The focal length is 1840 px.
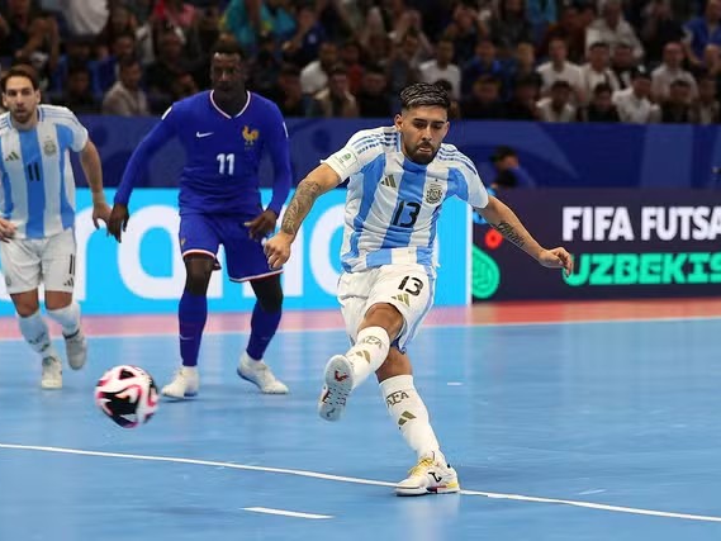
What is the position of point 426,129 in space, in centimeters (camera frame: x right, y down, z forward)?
(32, -69, 904)

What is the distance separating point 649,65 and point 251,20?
6.56 m

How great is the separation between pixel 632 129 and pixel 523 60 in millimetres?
1858

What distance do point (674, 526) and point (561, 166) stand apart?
1555cm

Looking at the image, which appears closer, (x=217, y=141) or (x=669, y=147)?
(x=217, y=141)

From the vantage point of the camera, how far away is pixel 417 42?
24.0 metres

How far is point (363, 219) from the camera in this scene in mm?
9446

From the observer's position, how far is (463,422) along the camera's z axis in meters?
11.5

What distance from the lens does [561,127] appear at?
23.0 m

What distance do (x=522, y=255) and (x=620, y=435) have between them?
36.9ft

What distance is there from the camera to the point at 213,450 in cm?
1013

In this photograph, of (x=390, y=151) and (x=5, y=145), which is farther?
(x=5, y=145)

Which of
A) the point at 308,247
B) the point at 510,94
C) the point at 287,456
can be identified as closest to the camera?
the point at 287,456

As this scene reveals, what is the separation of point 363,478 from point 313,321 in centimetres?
998

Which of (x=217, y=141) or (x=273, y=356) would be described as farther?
(x=273, y=356)

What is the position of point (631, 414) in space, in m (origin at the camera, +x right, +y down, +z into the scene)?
(1.75, 0.93, 11.90)

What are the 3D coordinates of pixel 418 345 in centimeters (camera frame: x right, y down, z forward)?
(53, 68, 1666)

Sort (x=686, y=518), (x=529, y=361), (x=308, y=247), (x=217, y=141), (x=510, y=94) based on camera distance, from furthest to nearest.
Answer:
1. (x=510, y=94)
2. (x=308, y=247)
3. (x=529, y=361)
4. (x=217, y=141)
5. (x=686, y=518)

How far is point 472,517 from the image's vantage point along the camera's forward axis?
314 inches

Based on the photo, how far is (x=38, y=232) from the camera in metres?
13.5

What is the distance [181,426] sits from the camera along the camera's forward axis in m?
11.2

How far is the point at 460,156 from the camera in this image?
9.55m

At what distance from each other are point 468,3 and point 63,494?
17982mm
